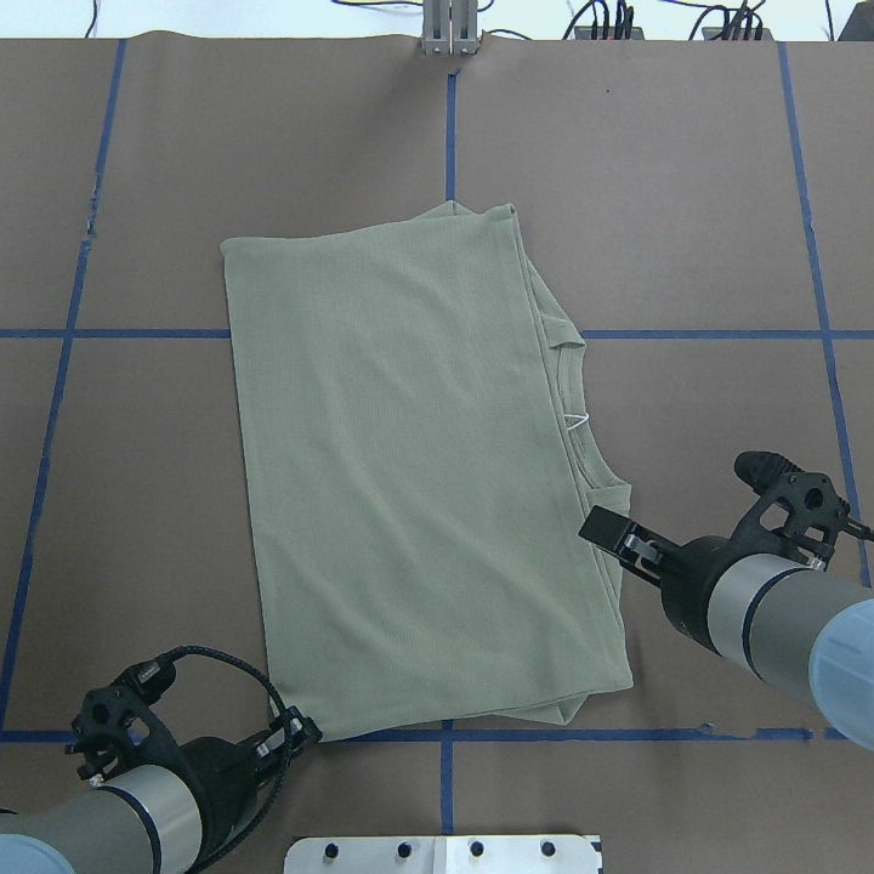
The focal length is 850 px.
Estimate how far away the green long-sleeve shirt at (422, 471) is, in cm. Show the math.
Actual size ~ 34.1 cm
Opposite edges: (249, 490), (594, 452)
Apparent size = sqrt((594 - 249)**2 + (490 - 452)**2) = 347 px
Distance from the camera = focal length * actual size / apparent size = 850 * 34.1 / 347 = 83.5 cm
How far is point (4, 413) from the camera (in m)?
0.860
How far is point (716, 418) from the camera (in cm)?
86.4
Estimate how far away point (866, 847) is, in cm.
73.1
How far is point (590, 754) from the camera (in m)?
0.756
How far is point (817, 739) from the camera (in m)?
0.760
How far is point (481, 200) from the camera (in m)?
0.965
